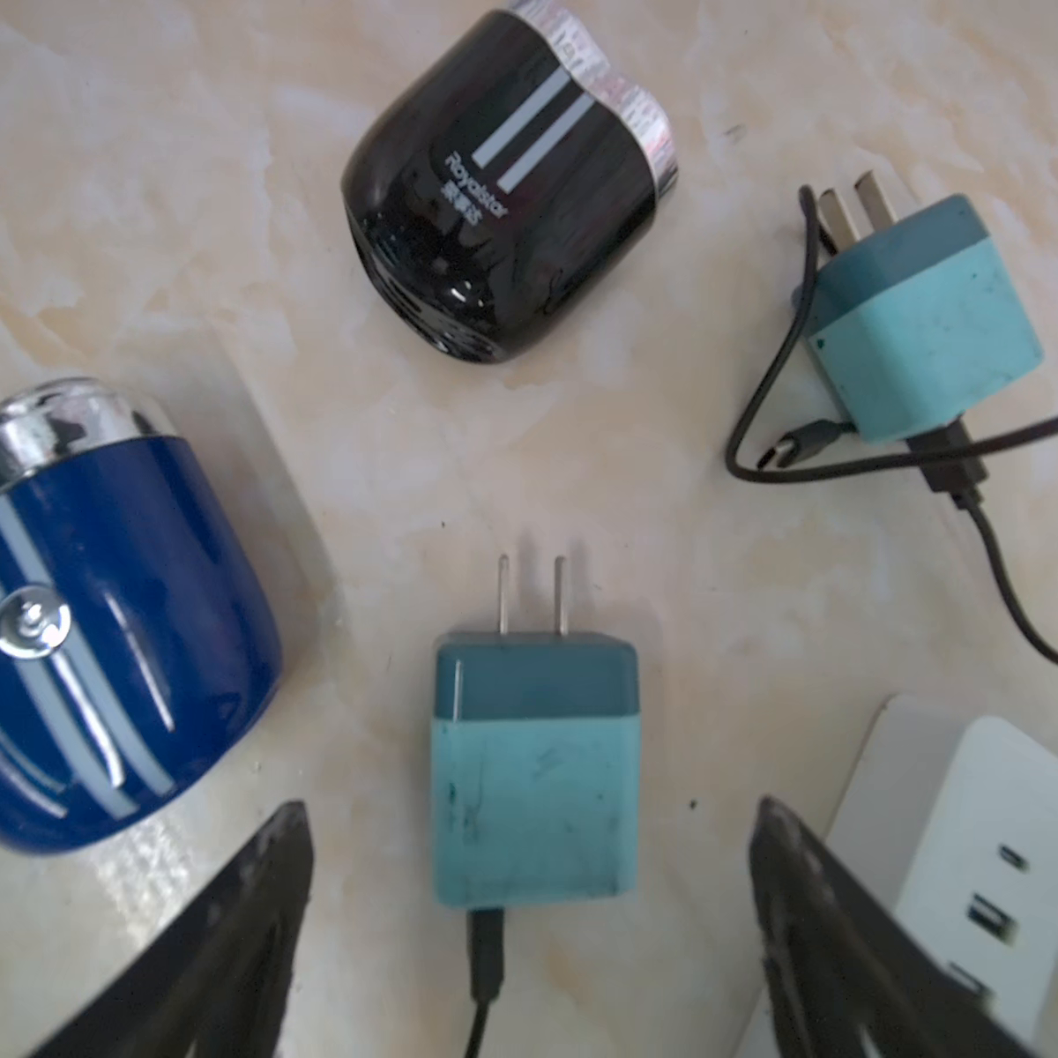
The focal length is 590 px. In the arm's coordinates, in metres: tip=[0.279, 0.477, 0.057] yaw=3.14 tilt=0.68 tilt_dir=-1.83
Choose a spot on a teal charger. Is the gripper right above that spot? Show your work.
Teal charger: pixel (532, 787)
Going straight down, the gripper lands at: (516, 815)
Offset right in the picture ≈ 0.003 m
Offset up in the picture ≈ 0.005 m
Picture right, in the arm's axes = (cos(yaw), sin(yaw)) = (cos(3.14), sin(3.14)) = (-1.000, 0.002)
Picture up, in the arm's axes = (-sin(yaw), cos(yaw)) = (-0.002, -1.000)
Move = offset right × picture right + offset up × picture up = 0.003 × (-1.000, 0.002) + 0.005 × (-0.002, -1.000) = (-0.003, -0.005) m
Target = tip + move = (0.279, 0.477) + (-0.003, -0.005) = (0.276, 0.472) m
Distance to move = √((-0.003)² + (-0.005)²) = 0.006 m
Lined up (within 0.02 m)? 0.006 < 0.02, so yes
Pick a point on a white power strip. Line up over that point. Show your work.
White power strip: pixel (987, 823)
Going straight down, the gripper lands at: (516, 815)
Offset right in the picture ≈ 0.104 m
Offset up in the picture ≈ -0.006 m
Picture right, in the arm's axes = (cos(yaw), sin(yaw)) = (cos(3.14), sin(3.14)) = (-1.000, 0.002)
Picture up, in the arm's axes = (-sin(yaw), cos(yaw)) = (-0.002, -1.000)
Move = offset right × picture right + offset up × picture up = 0.104 × (-1.000, 0.002) + (-0.006) × (-0.002, -1.000) = (-0.104, 0.006) m
Target = tip + move = (0.279, 0.477) + (-0.104, 0.006) = (0.175, 0.483) m
Distance to move = √((-0.104)² + 0.006²) = 0.104 m
Lined up to begin with (within 0.02 m)? 0.104 ≥ 0.02, so no
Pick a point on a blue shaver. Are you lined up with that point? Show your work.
Blue shaver: pixel (43, 622)
Going straight down, the gripper lands at: (516, 815)
Offset right in the picture ≈ -0.078 m
Offset up in the picture ≈ 0.032 m
Picture right, in the arm's axes = (cos(yaw), sin(yaw)) = (cos(3.14), sin(3.14)) = (-1.000, 0.002)
Picture up, in the arm's axes = (-sin(yaw), cos(yaw)) = (-0.002, -1.000)
Move = offset right × picture right + offset up × picture up = -0.078 × (-1.000, 0.002) + 0.032 × (-0.002, -1.000) = (0.078, -0.032) m
Target = tip + move = (0.279, 0.477) + (0.078, -0.032) = (0.357, 0.445) m
Distance to move = √(0.078² + (-0.032)²) = 0.084 m
Lined up (within 0.02 m)? 0.084 ≥ 0.02, so no
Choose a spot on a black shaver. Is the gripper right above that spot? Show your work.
Black shaver: pixel (510, 191)
Going straight down, the gripper lands at: (516, 815)
Offset right in the picture ≈ -0.005 m
Offset up in the picture ≈ 0.112 m
Picture right, in the arm's axes = (cos(yaw), sin(yaw)) = (cos(3.14), sin(3.14)) = (-1.000, 0.002)
Picture up, in the arm's axes = (-sin(yaw), cos(yaw)) = (-0.002, -1.000)
Move = offset right × picture right + offset up × picture up = -0.005 × (-1.000, 0.002) + 0.112 × (-0.002, -1.000) = (0.005, -0.112) m
Target = tip + move = (0.279, 0.477) + (0.005, -0.112) = (0.284, 0.365) m
Distance to move = √(0.005² + (-0.112)²) = 0.112 m
Lined up (within 0.02 m)? 0.112 ≥ 0.02, so no
